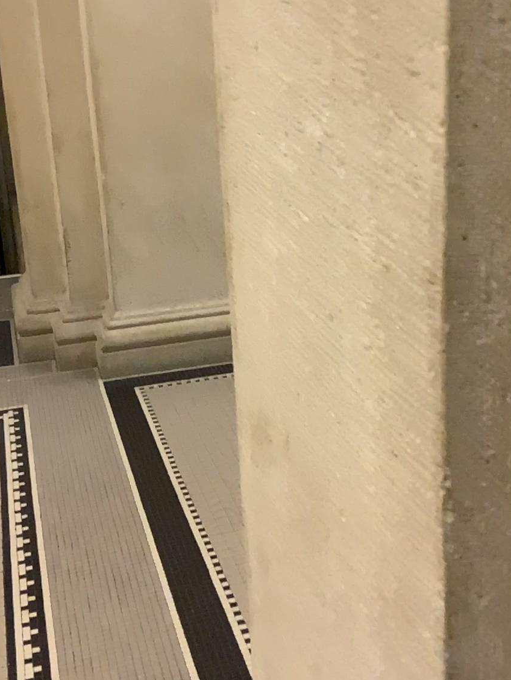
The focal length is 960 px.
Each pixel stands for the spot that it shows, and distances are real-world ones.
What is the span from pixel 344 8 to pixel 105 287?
3779mm

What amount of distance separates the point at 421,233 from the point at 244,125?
0.38 metres

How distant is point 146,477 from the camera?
132 inches

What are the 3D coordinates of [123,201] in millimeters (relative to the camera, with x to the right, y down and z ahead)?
(-576, -601, 4161)

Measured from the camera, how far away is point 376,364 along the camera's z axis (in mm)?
645

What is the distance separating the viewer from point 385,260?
60cm

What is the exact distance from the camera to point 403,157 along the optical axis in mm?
539

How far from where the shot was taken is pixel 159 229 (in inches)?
165

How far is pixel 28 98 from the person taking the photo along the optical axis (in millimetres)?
4180

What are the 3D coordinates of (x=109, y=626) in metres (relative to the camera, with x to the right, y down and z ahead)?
(-0.38, 0.75, 2.58)

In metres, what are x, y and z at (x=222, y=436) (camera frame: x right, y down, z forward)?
(-0.12, 0.36, 3.62)

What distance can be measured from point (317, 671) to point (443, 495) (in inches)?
15.7

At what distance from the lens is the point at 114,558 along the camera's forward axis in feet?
9.48

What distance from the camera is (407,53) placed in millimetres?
516

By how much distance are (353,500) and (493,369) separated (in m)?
0.21

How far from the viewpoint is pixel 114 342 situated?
173 inches
